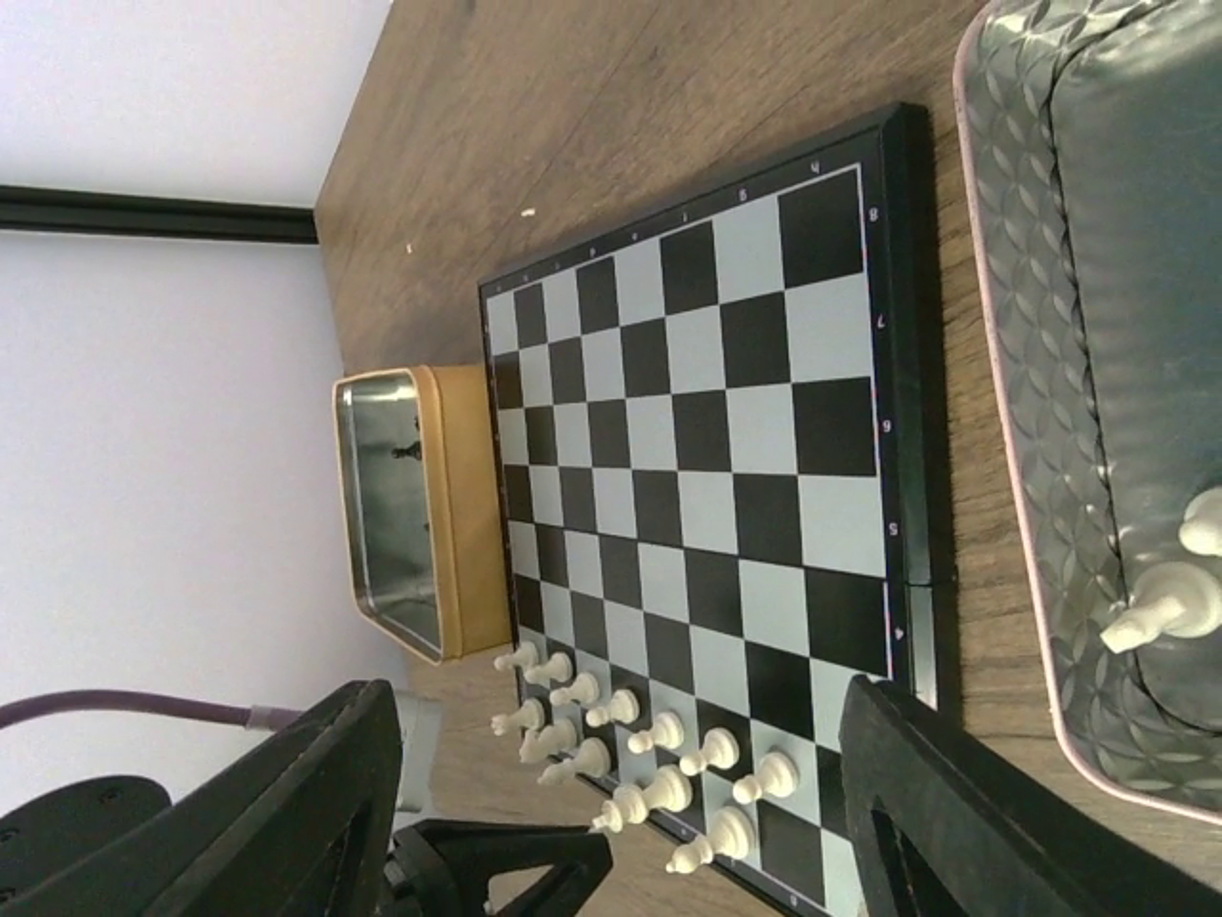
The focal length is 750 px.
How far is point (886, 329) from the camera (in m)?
0.223
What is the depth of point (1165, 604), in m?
0.160
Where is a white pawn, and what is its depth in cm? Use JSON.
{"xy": [732, 831], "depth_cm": 29.2}
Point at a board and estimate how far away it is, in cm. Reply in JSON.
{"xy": [718, 396], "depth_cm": 28.3}
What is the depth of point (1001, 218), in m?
0.171
